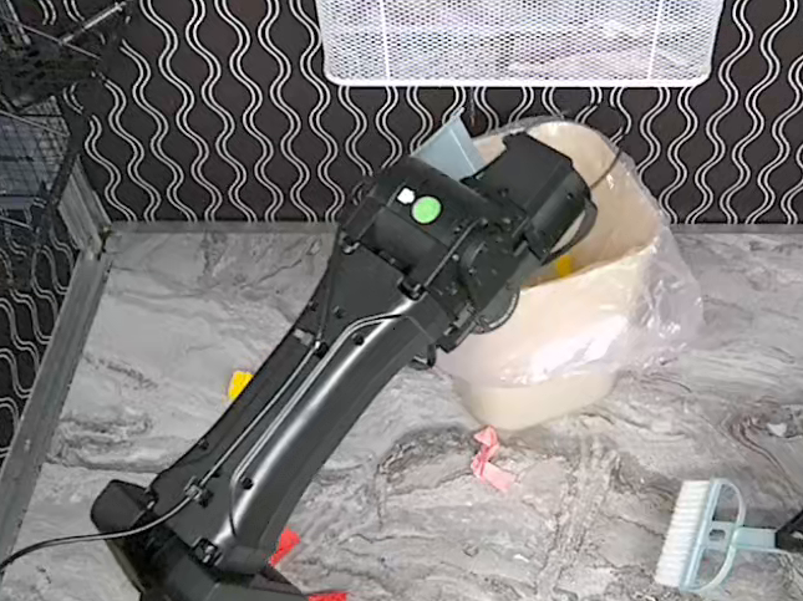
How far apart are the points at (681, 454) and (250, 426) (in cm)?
63.9
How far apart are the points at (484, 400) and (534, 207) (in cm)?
45.8
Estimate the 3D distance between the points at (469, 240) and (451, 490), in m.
0.546
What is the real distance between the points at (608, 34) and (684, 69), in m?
0.099
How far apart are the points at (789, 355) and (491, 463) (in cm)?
39.0
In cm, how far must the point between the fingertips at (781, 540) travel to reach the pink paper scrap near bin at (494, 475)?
31.9
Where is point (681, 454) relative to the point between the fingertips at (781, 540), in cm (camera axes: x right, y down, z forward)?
-3.1, -3.7, 24.8
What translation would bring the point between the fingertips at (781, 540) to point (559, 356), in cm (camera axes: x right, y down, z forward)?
-17.5, -14.9, 11.0
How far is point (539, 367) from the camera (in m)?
0.883
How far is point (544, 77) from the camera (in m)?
0.931
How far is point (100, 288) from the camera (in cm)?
117.7
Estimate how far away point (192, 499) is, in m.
0.478
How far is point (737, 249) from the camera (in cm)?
120.7
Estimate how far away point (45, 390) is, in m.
1.131
